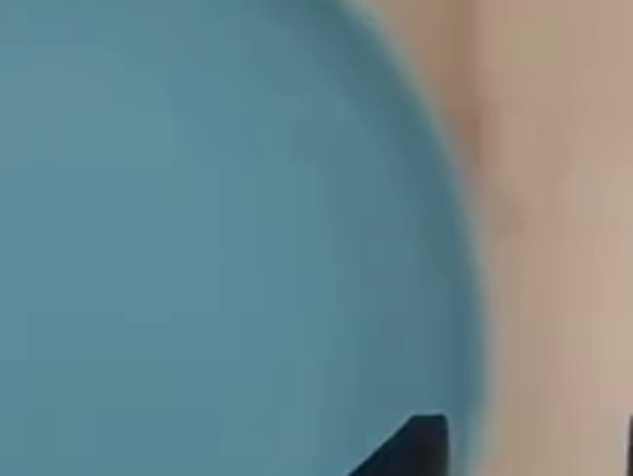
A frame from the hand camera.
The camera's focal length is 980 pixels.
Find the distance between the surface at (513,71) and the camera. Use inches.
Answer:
About 9.0 in.
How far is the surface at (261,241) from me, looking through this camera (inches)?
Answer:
About 8.1 in.
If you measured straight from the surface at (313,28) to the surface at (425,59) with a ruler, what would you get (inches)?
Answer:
About 1.2 in.
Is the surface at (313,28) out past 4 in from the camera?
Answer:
Yes.
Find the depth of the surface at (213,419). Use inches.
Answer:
About 7.9 in.
